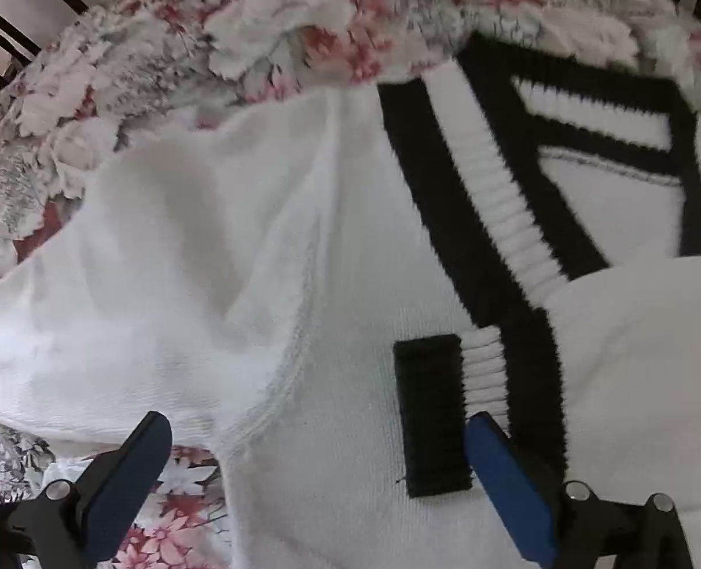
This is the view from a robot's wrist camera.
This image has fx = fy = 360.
Depth reading at pixel (435,345)? Report lengths in millimetres. No need to be exact. Answer in a sentence. Looking through the camera, pixel (435,345) is about 121 mm away.
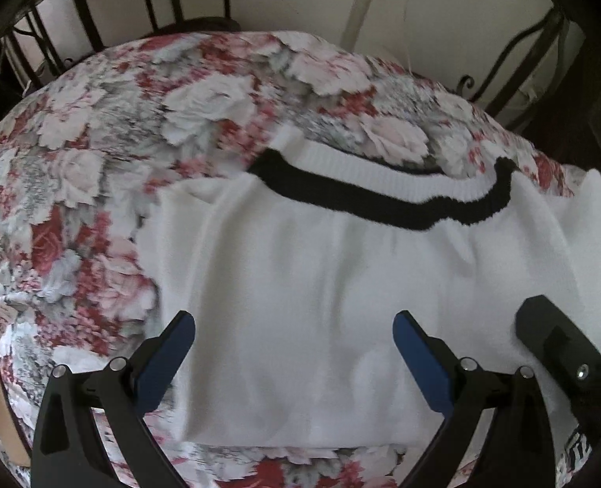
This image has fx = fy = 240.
Depth reading at pixel (324,140)? Report lengths in millimetres. No need to be exact. Answer in a sentence. Looking through the camera, pixel (324,140) is about 202 mm away.
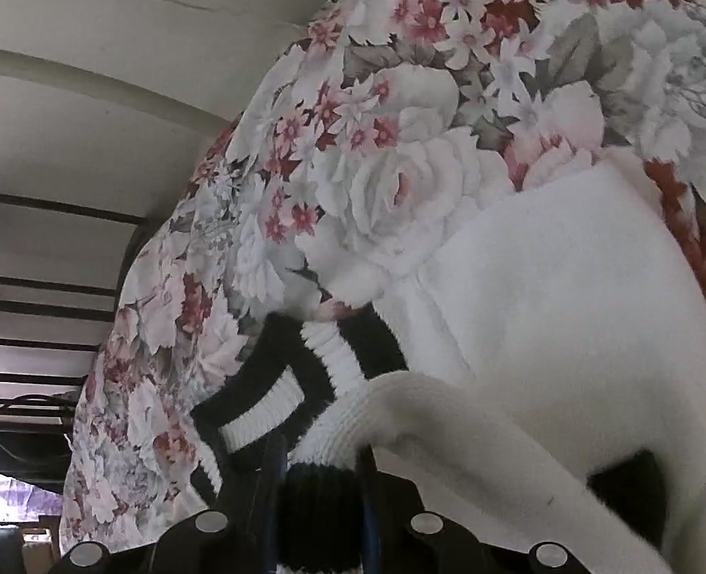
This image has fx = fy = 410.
Depth reading at pixel (356,75)? Report lengths in millimetres. No need to be exact. Answer in a sentence. Looking through the camera, pixel (356,75) is about 175 mm away.
